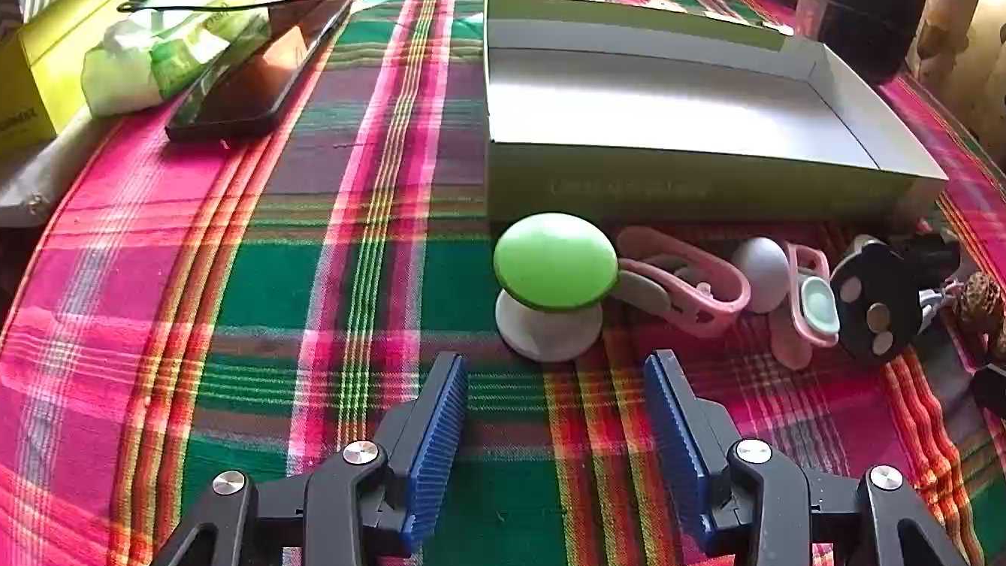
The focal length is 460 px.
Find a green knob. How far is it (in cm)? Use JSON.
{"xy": [553, 261], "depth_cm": 12.3}
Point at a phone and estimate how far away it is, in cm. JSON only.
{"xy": [240, 95], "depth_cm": 19.9}
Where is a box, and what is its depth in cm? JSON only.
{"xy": [620, 112], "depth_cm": 22.6}
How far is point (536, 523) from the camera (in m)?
0.105
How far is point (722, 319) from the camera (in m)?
0.136
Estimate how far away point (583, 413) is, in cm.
12.7
